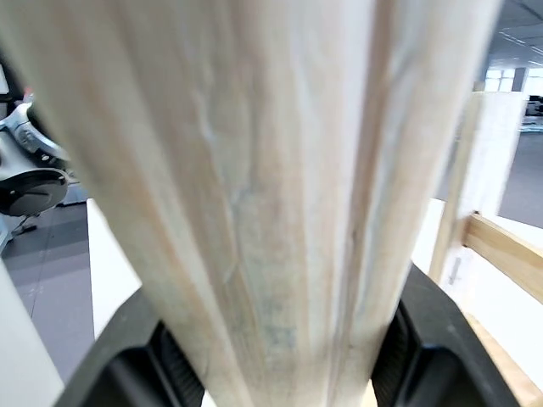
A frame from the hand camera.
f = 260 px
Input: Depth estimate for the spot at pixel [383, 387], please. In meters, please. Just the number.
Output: 0.061
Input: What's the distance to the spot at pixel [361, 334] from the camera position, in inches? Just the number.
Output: 2.3
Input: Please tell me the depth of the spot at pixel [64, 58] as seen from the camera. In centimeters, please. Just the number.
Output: 3.4
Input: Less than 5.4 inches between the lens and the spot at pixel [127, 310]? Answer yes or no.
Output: Yes
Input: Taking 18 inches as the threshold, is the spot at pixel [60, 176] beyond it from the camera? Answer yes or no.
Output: No
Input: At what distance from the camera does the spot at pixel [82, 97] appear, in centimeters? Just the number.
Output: 3.5
